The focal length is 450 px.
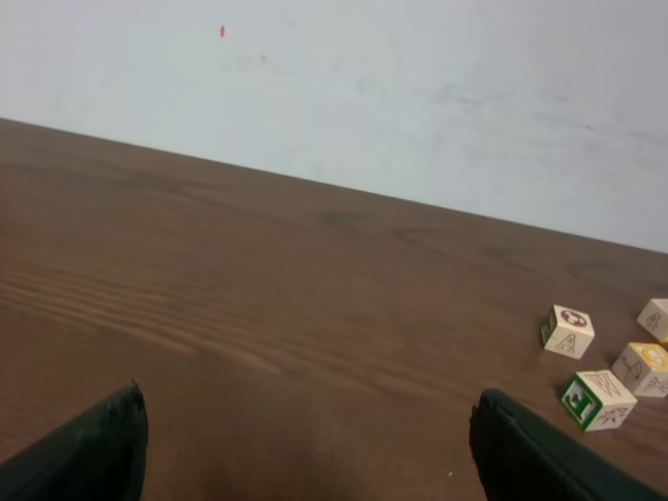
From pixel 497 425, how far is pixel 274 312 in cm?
29.7

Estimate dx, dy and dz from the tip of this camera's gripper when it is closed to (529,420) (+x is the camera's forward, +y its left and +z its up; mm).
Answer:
(-17, -39, 5)

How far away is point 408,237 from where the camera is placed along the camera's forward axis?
0.529 m

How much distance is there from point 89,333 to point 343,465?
0.655ft

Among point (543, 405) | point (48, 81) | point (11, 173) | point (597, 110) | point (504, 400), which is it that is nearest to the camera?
point (504, 400)

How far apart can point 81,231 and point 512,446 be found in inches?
17.27

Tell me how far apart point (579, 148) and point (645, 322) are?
0.219 meters

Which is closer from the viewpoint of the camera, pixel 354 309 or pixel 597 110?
pixel 354 309

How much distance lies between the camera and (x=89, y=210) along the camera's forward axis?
0.453 meters

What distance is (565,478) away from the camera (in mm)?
66

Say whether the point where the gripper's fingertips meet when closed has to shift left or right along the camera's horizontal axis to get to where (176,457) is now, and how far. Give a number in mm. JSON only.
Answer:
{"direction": "left", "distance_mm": 84}

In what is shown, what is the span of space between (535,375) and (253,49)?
1.513 ft

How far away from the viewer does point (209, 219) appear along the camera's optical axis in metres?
0.483

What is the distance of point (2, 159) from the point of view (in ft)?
1.680

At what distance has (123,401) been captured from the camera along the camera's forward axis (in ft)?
0.280

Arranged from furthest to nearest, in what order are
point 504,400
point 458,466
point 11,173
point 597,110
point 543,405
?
point 597,110
point 11,173
point 543,405
point 458,466
point 504,400

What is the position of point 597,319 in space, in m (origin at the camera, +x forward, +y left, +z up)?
(0.452, -0.257, -0.067)

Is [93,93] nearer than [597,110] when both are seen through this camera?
No

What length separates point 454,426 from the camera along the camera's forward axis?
12.13 inches

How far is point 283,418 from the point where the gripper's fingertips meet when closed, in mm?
207

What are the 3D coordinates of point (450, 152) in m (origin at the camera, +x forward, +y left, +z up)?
(0.575, -0.145, 0.123)

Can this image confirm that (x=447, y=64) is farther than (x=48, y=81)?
No

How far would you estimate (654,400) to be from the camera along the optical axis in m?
0.369

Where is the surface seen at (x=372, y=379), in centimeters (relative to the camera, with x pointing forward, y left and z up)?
(33.1, -2.7, -9.4)

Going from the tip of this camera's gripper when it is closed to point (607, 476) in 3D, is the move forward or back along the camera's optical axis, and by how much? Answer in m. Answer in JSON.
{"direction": "back", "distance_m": 0.033}

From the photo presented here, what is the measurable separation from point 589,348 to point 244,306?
1.002ft

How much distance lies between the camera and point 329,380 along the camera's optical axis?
1.055ft
